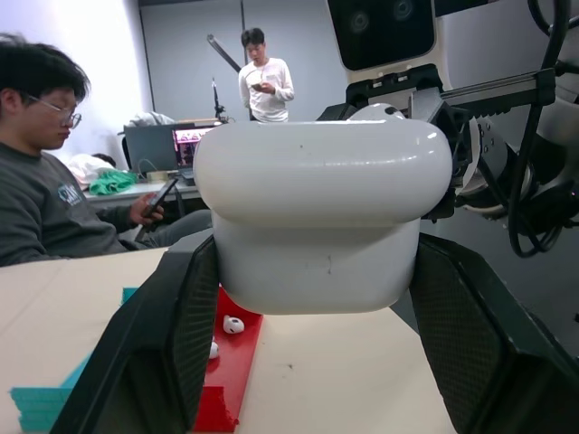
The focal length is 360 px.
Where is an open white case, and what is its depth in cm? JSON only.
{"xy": [324, 209], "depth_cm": 7.4}
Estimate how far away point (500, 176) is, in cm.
23.8
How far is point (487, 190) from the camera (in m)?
0.262
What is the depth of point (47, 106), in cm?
85.1
